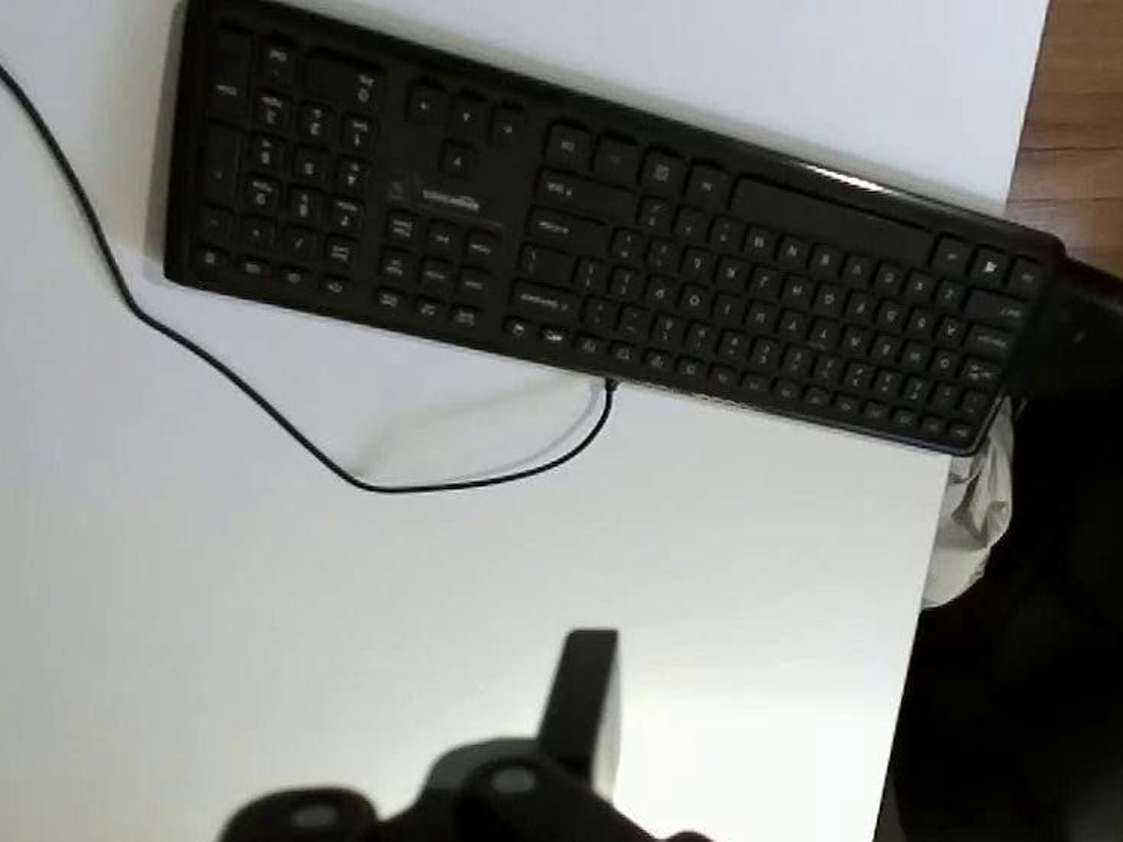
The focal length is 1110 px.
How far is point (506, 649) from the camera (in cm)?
71.4
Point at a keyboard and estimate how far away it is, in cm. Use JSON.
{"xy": [421, 195], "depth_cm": 53.1}
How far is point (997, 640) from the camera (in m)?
1.02
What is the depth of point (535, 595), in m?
0.69
